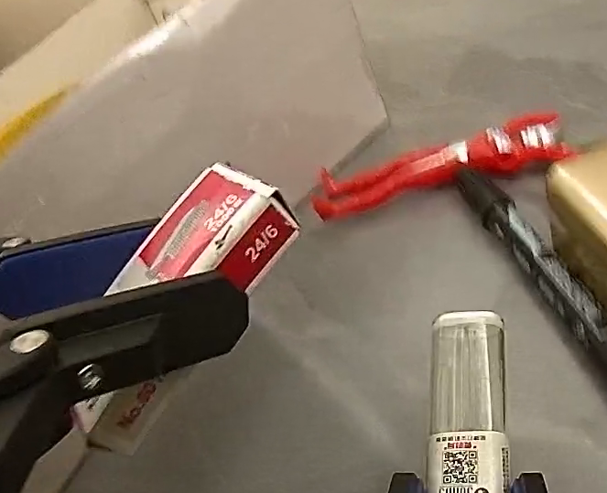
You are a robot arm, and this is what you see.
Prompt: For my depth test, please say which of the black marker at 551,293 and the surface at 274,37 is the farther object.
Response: surface at 274,37

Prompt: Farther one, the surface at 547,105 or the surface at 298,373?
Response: surface at 547,105

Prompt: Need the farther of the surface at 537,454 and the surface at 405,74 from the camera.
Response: surface at 405,74

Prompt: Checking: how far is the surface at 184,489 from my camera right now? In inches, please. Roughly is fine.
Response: 8

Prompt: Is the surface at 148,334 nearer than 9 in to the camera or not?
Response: Yes

